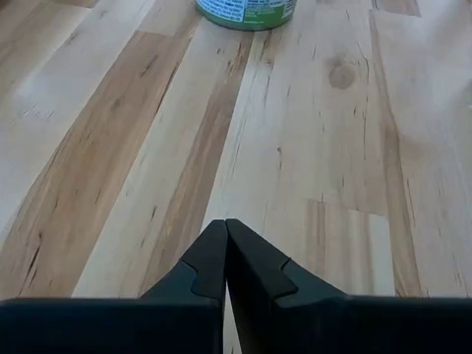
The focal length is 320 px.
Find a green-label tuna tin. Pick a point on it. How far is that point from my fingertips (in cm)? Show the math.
Where the fingertips would meet: pixel (228, 235), depth ~ 11.0 cm
Green-label tuna tin: pixel (246, 15), depth ~ 23.2 cm
Forward = object depth - fingertip depth = 23.2 - 11.0 = 12.2 cm
Right of the fingertips ~ 2.5 cm
Down from the fingertips ~ -14.0 cm
Straight-line distance = sqrt(forward**2 + right**2 + down**2) = sqrt(12.2**2 + 2.5**2 + (-14.0)**2) = 18.7 cm
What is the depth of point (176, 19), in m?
0.250
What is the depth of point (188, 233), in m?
0.148
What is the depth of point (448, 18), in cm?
26.4
